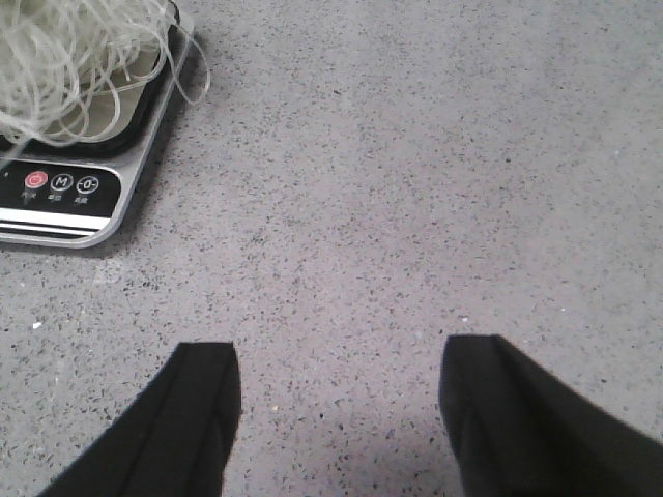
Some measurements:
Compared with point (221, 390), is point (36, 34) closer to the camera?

No

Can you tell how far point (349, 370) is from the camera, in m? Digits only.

0.25

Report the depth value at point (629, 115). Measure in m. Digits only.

0.36

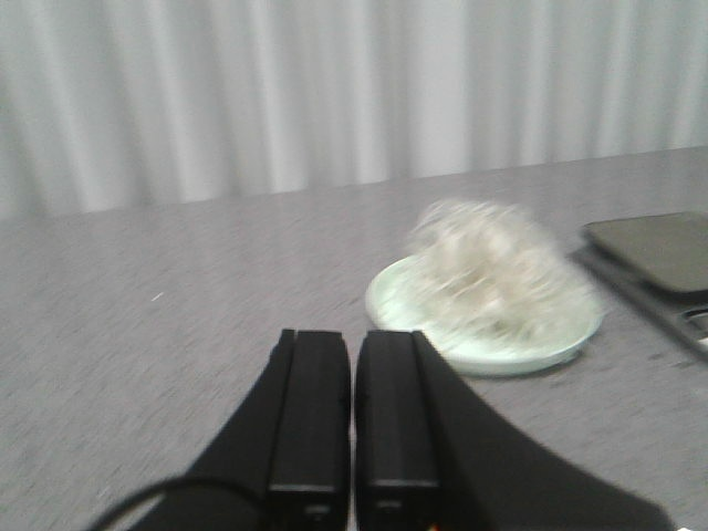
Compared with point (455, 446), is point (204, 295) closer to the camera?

No

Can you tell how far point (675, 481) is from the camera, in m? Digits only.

0.30

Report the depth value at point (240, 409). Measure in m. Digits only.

0.09

